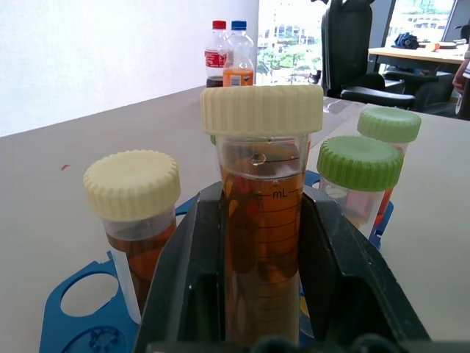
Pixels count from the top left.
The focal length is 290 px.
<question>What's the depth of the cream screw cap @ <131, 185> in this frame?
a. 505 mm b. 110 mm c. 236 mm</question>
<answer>b. 110 mm</answer>
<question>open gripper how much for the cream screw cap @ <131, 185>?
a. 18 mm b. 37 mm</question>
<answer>b. 37 mm</answer>
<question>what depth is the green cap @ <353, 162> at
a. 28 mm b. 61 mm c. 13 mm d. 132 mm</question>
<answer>d. 132 mm</answer>
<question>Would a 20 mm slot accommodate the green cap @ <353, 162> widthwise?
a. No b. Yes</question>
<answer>a. No</answer>
